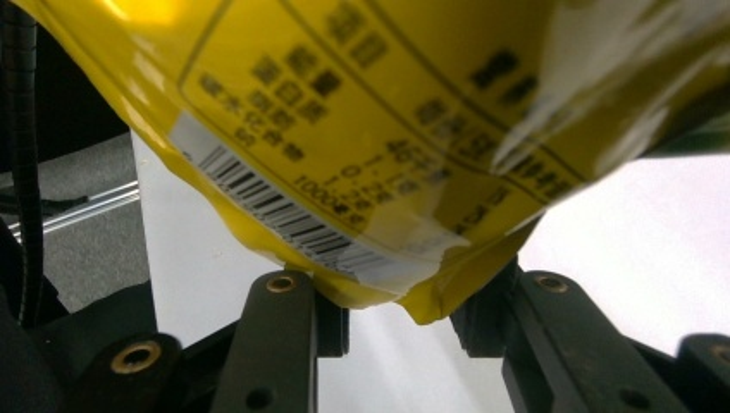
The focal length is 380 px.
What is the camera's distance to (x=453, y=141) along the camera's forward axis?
4.0 centimetres

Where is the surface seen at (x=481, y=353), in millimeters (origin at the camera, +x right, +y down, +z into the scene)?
(26, 33, 83)

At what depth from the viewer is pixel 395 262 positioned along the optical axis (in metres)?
0.060

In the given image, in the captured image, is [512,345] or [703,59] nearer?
[703,59]

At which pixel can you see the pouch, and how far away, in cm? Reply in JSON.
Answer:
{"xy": [388, 155], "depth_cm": 4.2}

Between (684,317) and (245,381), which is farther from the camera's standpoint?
(684,317)

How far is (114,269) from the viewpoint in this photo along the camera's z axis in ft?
3.091

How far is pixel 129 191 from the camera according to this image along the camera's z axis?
108.7cm

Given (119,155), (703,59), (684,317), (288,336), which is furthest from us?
(119,155)

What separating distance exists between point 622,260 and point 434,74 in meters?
0.179

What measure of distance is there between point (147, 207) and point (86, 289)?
0.924 meters

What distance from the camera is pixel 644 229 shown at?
0.179 metres

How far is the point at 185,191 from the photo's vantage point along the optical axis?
21.5 centimetres

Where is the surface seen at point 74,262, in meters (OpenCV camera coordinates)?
(-0.750, 0.146, 0.962)

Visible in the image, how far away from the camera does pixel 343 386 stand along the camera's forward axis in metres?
0.146

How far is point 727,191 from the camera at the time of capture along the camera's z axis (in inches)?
7.44

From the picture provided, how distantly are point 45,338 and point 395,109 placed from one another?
0.873ft

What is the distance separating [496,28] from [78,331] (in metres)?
0.272
